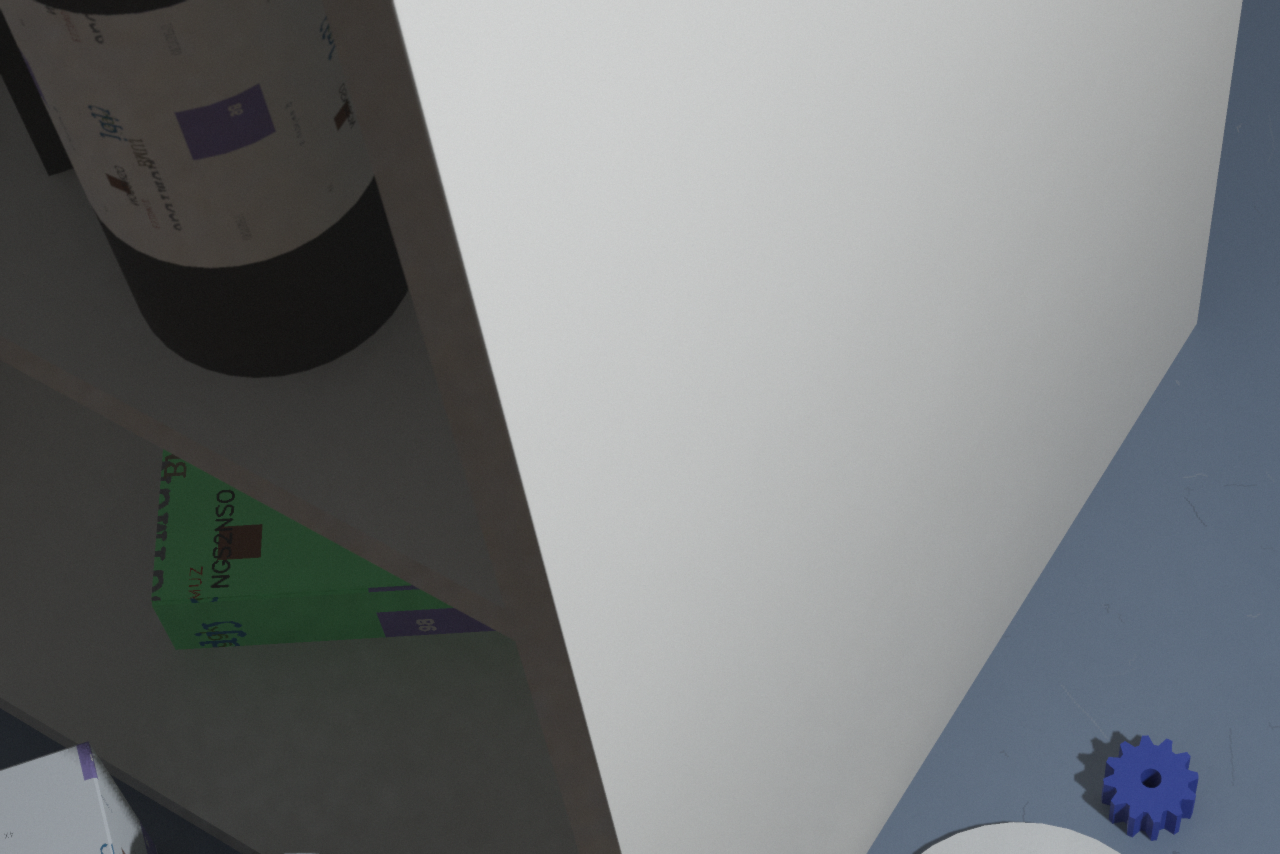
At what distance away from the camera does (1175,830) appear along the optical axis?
81.9 cm

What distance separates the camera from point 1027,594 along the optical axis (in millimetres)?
865

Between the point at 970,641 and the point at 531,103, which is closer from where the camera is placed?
the point at 531,103

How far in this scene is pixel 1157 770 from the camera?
81.7cm

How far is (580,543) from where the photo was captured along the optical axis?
50.8 cm

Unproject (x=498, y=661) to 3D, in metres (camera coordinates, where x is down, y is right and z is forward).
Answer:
(0.072, -0.043, 0.856)

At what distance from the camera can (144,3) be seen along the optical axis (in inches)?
18.13

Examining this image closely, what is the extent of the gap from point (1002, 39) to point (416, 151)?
0.763 ft

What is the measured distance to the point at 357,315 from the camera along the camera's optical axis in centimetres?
55.5

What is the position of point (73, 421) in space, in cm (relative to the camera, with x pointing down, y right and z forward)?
(-0.2, -18.5, 91.5)

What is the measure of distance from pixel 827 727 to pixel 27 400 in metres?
0.33

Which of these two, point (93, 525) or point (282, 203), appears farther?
point (93, 525)

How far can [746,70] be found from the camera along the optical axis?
0.48m

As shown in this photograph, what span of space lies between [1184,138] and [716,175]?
327mm

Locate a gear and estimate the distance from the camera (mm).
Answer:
[1149,787], 830 mm

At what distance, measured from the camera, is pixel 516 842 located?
826 millimetres

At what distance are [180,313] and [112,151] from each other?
0.05 m

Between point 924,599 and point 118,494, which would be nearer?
point 924,599
